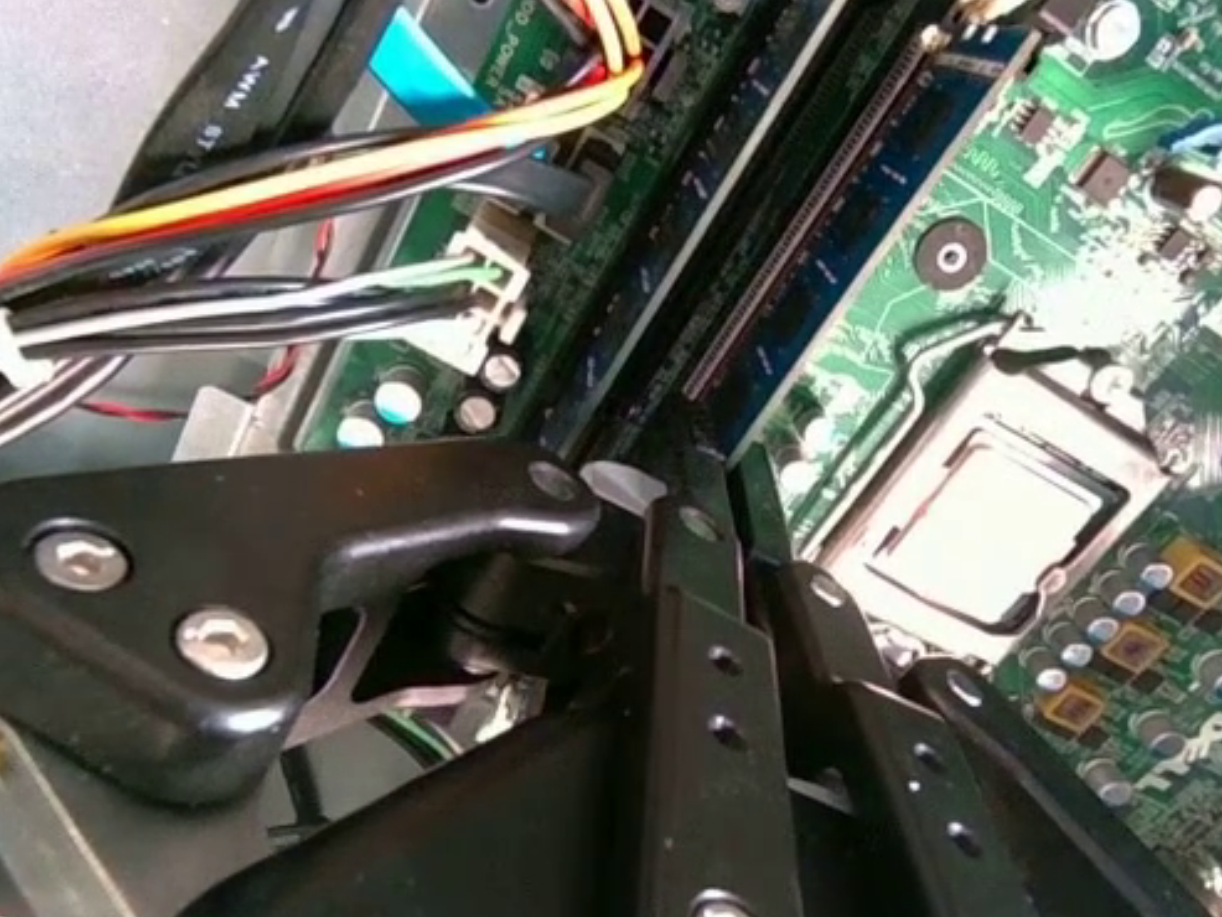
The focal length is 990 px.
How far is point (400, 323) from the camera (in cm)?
12.8
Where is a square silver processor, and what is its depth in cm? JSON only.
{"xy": [1012, 491], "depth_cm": 18.0}
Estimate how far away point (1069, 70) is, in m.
0.148
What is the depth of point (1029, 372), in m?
0.170
